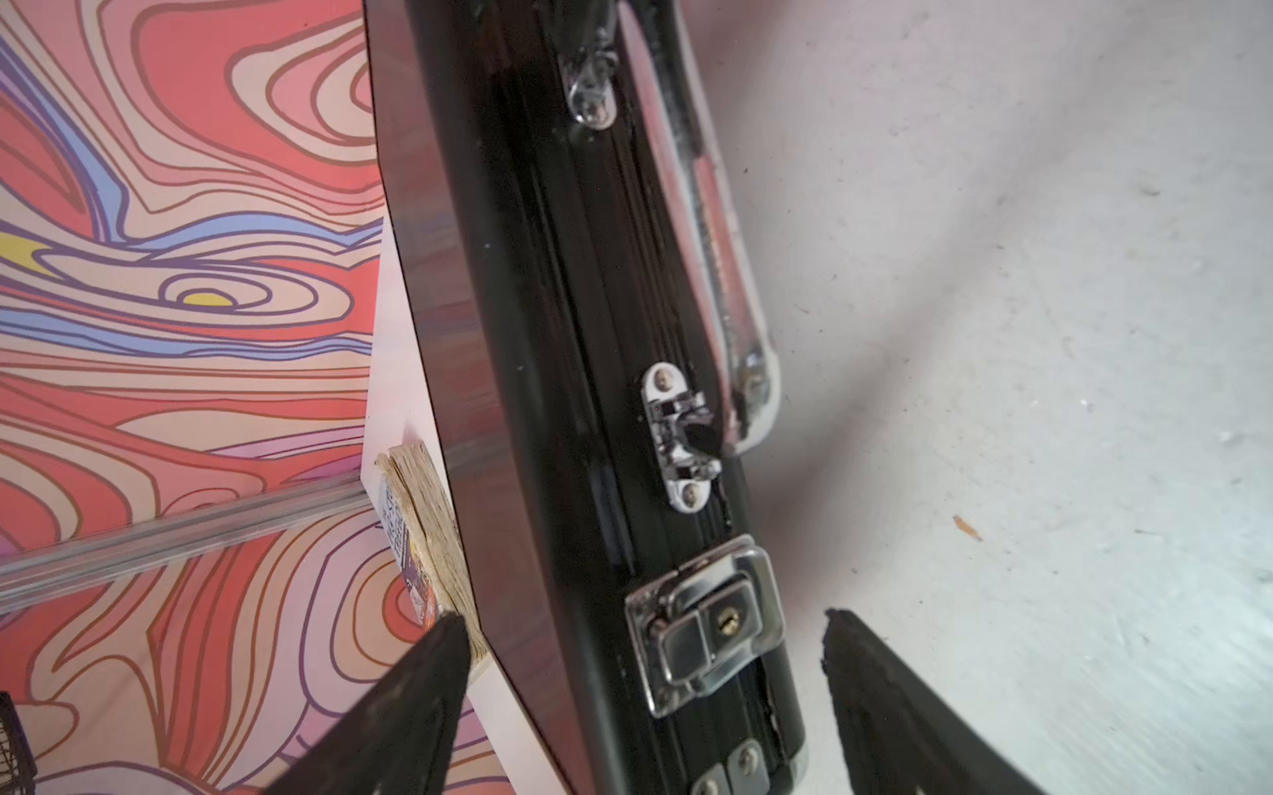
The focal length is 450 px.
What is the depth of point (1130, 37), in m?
0.111
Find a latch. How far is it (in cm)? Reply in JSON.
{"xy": [705, 617], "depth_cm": 9.7}
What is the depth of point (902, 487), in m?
0.159
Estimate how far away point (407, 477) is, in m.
0.409
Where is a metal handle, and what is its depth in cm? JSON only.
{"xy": [665, 78], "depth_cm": 7.3}
